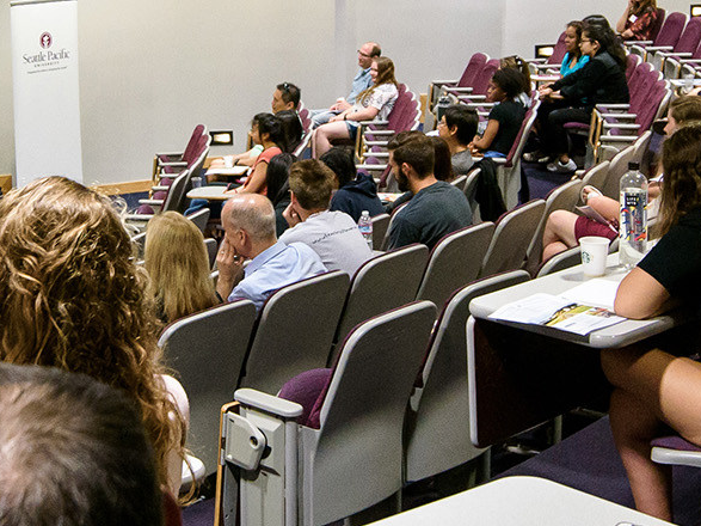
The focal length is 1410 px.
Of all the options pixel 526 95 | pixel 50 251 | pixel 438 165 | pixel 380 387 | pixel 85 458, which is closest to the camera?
pixel 85 458

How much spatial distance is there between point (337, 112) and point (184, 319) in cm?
751

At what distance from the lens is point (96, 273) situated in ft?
8.14

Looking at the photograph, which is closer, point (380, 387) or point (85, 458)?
point (85, 458)

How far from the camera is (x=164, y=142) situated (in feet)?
45.6

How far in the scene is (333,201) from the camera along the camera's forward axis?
22.5 feet

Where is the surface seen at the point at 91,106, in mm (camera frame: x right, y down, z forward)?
(-2434, -1460, 13312)

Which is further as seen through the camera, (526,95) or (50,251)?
(526,95)

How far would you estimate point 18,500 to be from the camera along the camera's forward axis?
3.82 feet

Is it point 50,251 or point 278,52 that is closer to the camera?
point 50,251

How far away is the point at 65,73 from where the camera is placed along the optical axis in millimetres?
11902

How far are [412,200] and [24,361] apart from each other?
400 centimetres

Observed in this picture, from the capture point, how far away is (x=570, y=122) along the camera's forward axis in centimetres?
1109

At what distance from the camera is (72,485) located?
117cm

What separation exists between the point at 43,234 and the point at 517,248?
4.03m

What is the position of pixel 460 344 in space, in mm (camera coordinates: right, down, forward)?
(339, 254, 4358)

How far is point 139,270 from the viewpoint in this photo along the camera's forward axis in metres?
2.60

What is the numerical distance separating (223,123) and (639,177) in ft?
29.5

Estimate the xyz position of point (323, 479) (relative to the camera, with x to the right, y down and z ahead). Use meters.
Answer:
(-0.08, 0.60, 3.91)

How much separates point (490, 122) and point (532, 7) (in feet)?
21.3

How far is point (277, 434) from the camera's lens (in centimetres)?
375

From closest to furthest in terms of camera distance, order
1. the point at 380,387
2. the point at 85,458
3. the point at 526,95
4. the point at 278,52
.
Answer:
the point at 85,458
the point at 380,387
the point at 526,95
the point at 278,52

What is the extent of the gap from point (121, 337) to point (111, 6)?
1116cm
